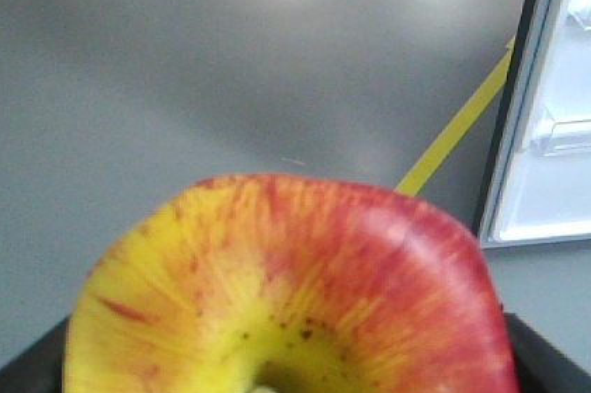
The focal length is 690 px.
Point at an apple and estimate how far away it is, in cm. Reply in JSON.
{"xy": [295, 362], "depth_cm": 9.7}
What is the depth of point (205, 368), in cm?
9.3
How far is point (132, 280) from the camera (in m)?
0.095
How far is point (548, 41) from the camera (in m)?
1.124
